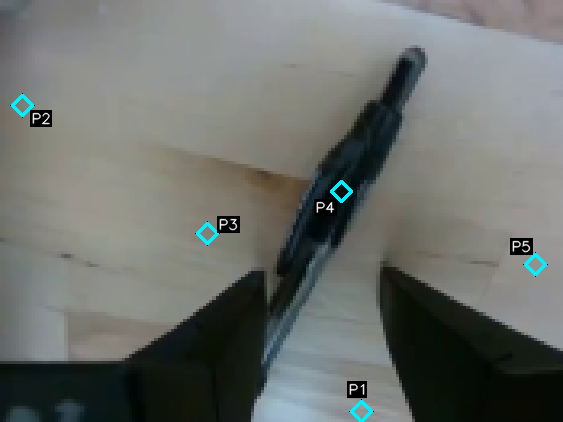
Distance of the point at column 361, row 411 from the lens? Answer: Around 13.1 cm.
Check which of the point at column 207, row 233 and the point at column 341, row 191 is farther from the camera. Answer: The point at column 207, row 233.
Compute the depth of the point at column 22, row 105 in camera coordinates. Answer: Around 10.8 cm.
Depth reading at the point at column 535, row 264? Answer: Around 10.5 cm.
